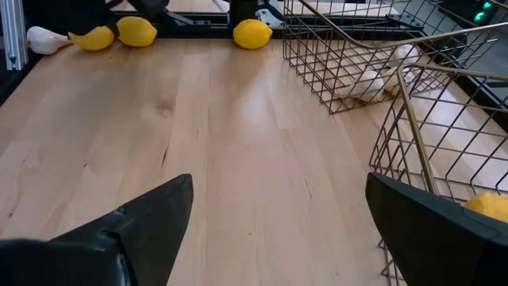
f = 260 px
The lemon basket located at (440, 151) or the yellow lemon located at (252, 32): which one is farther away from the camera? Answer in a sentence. Of the two, the lemon basket located at (440, 151) and the yellow lemon located at (252, 32), the farther is the yellow lemon.
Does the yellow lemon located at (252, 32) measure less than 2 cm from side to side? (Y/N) N
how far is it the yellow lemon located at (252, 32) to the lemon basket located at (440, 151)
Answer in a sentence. From the yellow lemon located at (252, 32) to the lemon basket located at (440, 151) it is 35.2 cm.
